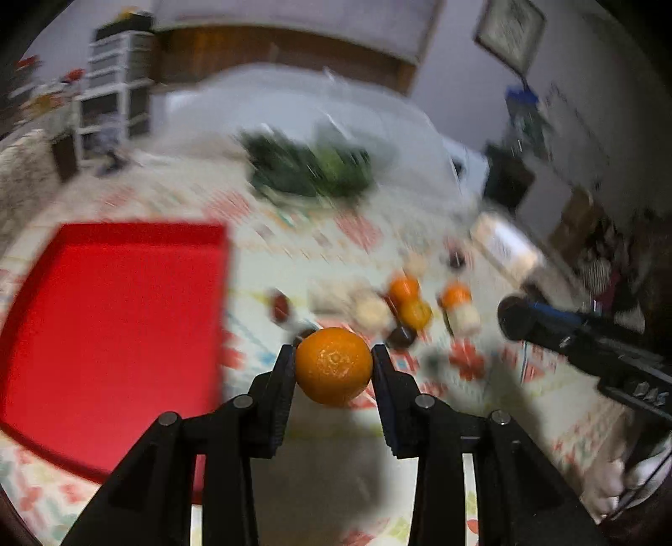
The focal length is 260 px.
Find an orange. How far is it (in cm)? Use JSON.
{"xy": [333, 366], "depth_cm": 10.6}
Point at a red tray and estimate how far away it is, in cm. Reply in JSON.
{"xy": [113, 318], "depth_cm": 15.8}
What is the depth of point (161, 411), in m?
0.13
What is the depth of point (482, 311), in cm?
30.7
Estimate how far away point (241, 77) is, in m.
0.37
